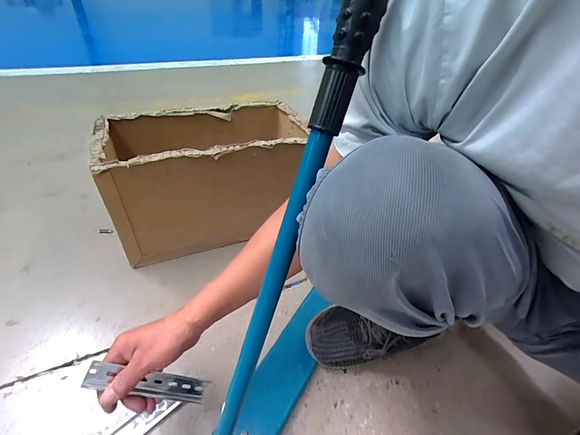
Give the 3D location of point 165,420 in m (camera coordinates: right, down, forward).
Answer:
(-0.192, 0.314, 0.475)

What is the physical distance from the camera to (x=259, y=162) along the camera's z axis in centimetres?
65.1

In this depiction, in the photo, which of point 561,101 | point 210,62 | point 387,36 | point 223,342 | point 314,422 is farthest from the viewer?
point 210,62

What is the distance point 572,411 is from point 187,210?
79.1cm

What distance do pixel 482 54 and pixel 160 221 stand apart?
614mm

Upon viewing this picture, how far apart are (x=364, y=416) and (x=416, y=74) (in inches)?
19.78

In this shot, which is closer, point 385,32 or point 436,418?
point 385,32

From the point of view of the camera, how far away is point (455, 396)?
52.9cm

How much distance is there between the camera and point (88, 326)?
569 millimetres

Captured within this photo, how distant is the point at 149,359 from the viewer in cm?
37.8

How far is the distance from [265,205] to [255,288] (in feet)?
1.097

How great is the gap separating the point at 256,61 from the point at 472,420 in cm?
203.2

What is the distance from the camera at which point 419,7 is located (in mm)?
215

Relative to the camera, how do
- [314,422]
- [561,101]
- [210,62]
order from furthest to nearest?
[210,62]
[314,422]
[561,101]

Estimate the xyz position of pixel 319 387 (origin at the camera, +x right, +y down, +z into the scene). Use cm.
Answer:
(5.1, 29.2, 52.7)

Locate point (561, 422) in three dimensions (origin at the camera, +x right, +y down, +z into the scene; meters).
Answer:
(0.451, 0.340, 0.511)

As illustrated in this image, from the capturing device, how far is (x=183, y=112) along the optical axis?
0.746m

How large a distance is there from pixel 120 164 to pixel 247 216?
11.51 inches

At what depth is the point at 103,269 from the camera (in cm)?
67.3

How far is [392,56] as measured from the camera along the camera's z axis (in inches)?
9.57

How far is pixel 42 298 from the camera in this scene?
0.610 metres

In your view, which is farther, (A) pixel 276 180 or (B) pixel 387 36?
(A) pixel 276 180

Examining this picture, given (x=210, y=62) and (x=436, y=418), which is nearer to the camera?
(x=436, y=418)
